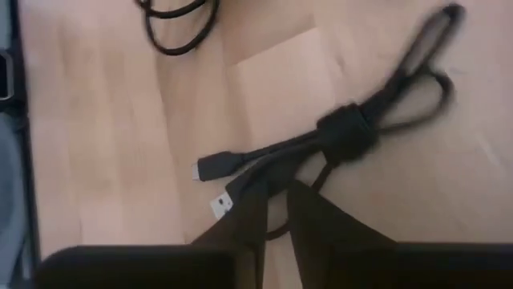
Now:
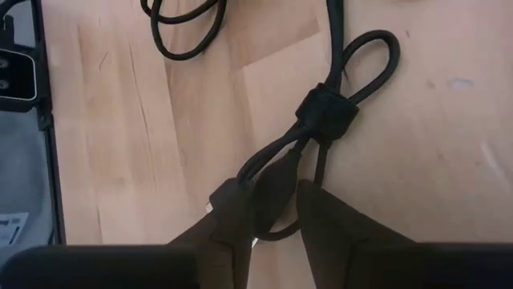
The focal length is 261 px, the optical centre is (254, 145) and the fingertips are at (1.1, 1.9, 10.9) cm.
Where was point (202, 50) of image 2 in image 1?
[195, 46]
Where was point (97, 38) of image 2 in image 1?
[80, 38]
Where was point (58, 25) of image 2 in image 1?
[36, 23]
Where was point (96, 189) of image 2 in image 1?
[78, 195]
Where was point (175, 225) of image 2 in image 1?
[166, 228]
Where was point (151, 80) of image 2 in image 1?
[140, 78]
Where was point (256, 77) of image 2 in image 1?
[252, 73]
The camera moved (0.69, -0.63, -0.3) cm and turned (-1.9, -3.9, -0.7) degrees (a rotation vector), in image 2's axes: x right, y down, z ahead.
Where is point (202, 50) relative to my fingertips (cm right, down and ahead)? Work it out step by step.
In image 1: (195, 46)
Lens distortion: small
Corrected for the turn = (195, 46) rotated by (1.9, 3.9, 0.7) degrees = (214, 37)
Disparity in y = 37 - 50 = -13 px
Pixels from centre = 37 - 145 = -108 px
Depth = (focal length · move down - pixels from centre · move ahead) / disparity = (261 · (-0.63) - (-108) · (-0.3)) / (-13) = (-164.43 - 32.4) / (-13) = -196.83 / (-13) = 15.1 cm
Right of the camera = (x - centre x) · depth / focal length = (202 - 254) · 15.1 / 261 = -3.0 cm
Down from the camera = (y - centre y) · depth / focal length = (50 - 145) · 15.1 / 261 = -5.5 cm
From the fingertips = (right, down, depth) - fingertips = (-3.0, -5.5, 15.1) - (1.1, 1.9, 10.9) = (-4.1, -7.4, 4.2) cm
Between the fingers? no
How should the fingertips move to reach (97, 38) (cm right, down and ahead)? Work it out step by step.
In image 1: (80, 38)
Lens distortion: small
Corrected for the turn = (80, 38) rotated by (1.9, 3.9, 0.7) degrees = (104, 30)
Disparity in y = 30 - 38 = -8 px, too small to triangulate
Depth ≈ 19.9 cm
Right of the camera ≈ -12.1 cm
Down from the camera ≈ -8.3 cm
From the fingertips = (right, down, depth) - fingertips = (-12.1, -8.3, 19.9) - (1.1, 1.9, 10.9) = (-13.2, -10.2, 9.0) cm
Between the fingers? no
